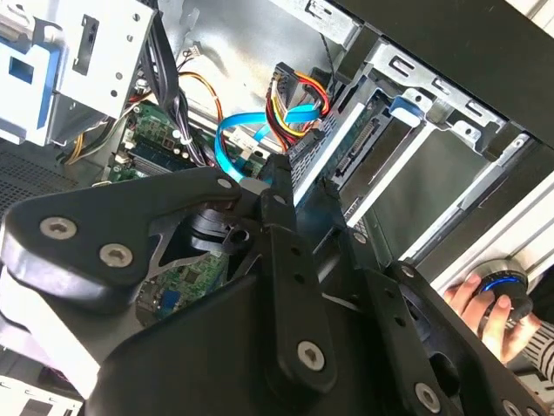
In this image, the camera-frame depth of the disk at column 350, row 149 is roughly twenty-one centimetres.
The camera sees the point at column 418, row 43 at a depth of fifteen centimetres.
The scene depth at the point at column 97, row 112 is twenty-five centimetres.
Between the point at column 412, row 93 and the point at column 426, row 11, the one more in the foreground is the point at column 426, row 11.
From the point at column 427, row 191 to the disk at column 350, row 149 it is ten centimetres.
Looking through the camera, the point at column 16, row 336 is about seven centimetres away.
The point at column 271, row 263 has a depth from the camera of eight centimetres.
